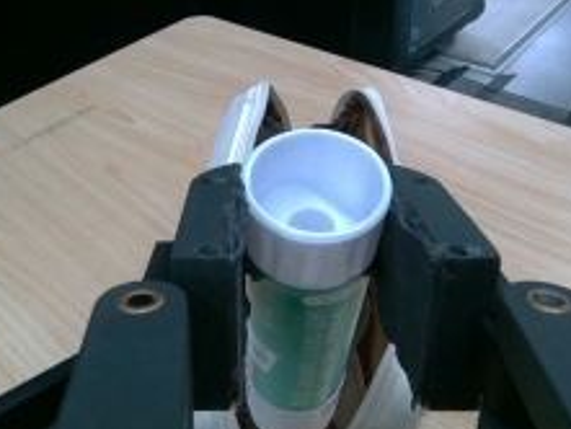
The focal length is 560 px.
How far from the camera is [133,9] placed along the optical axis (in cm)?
121.0

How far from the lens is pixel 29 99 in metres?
0.515

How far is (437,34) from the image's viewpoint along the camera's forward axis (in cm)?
175.2

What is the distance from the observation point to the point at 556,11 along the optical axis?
80.75 inches

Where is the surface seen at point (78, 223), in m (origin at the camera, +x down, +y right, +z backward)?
(0.006, -0.143, -0.384)

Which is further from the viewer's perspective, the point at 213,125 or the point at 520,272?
the point at 213,125

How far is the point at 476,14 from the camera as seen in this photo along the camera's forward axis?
74.55 inches

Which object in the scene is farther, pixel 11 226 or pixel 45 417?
pixel 11 226

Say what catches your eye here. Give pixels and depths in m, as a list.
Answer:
- tube [311, 295]: 0.097 m

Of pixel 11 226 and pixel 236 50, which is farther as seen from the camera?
pixel 236 50

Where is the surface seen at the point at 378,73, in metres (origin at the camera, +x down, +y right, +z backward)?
(-0.130, 0.085, -0.511)

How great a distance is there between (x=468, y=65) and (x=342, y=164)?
184.5 cm

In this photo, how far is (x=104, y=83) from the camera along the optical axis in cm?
52.9

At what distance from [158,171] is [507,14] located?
6.538 feet

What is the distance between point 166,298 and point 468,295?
40 millimetres

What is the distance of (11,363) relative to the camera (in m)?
0.305

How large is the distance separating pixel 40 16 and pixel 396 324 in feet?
3.716

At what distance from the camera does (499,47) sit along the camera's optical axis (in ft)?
6.133
